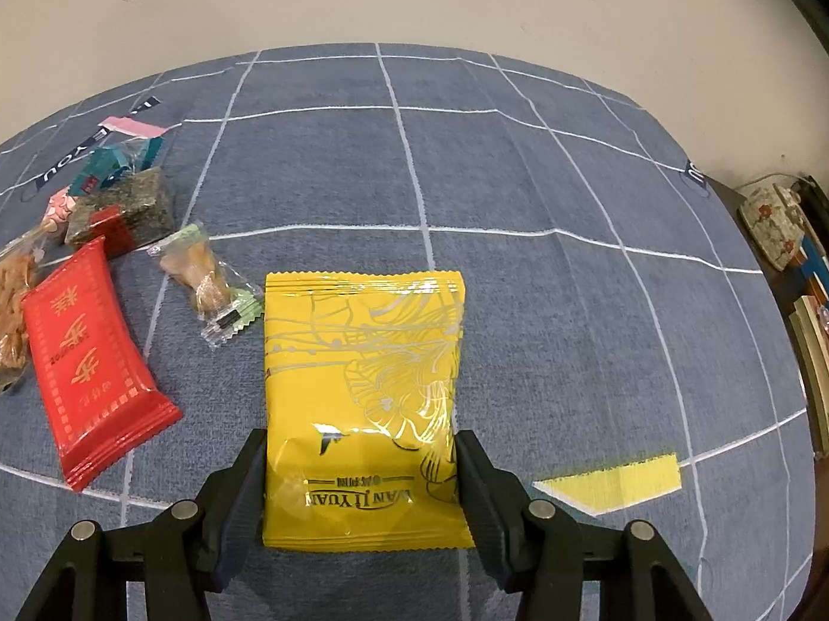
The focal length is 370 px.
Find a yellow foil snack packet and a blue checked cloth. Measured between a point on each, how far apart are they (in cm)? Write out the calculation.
Yellow foil snack packet: at (361, 352), depth: about 11.8 cm
Blue checked cloth: at (625, 331), depth: about 14.6 cm
Gap in the image plane: about 13.0 cm
Depth gap = 14.6 - 11.8 = 2.8 cm
Distance = sqrt(gap in the image plane^2 + depth gap^2) = sqrt(13.0^2 + 2.8^2) = 13.3 cm
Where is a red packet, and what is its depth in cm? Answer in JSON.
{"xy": [103, 403], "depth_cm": 11.6}
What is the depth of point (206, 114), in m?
0.227
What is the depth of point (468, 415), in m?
0.129
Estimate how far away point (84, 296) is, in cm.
13.0
